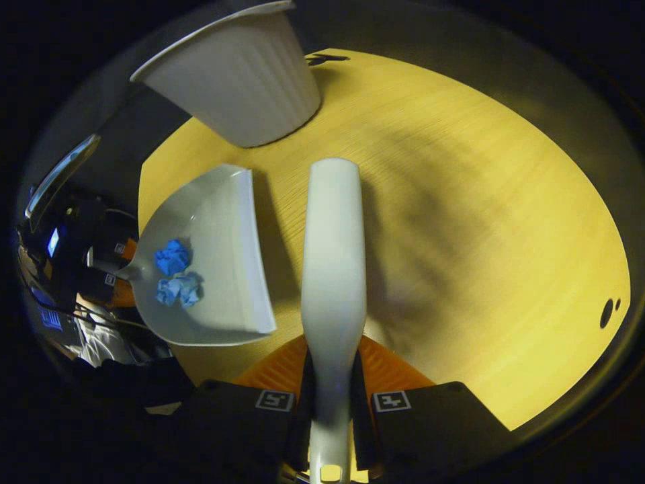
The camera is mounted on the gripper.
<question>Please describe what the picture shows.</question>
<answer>A wide-angle view shows a gripper with orange and black parts holding a pale handled object over a yellow wooden table, with a dustpan containing crumpled blue pieces to the left and a light-coloured bin behind it.</answer>
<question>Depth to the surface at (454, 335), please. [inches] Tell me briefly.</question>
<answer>About 6 inches from the camera.</answer>
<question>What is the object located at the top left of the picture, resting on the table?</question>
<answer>A white or grey bin</answer>
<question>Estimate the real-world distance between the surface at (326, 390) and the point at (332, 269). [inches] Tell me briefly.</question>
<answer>3 inches or so.</answer>
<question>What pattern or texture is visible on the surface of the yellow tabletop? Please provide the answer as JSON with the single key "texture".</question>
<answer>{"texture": "wood grain"}</answer>
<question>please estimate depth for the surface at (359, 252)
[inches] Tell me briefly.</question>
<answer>Approximately 4 inches.</answer>
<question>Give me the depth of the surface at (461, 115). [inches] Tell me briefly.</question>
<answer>Its depth is about 7 inches.</answer>
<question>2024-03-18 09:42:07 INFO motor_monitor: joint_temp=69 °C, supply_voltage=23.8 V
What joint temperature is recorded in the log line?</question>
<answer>69 °C</answer>
